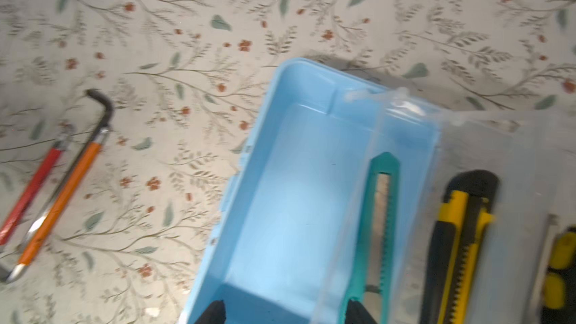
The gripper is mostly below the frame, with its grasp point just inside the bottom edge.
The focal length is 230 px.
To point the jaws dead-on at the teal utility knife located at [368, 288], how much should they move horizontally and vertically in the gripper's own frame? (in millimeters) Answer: Right 64 millimeters, down 55 millimeters
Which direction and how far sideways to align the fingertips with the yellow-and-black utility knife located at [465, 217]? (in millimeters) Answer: Right 134 millimeters
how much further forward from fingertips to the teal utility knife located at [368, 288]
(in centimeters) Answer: 5.7 centimeters
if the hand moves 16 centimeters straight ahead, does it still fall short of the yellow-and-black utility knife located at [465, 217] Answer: Nope
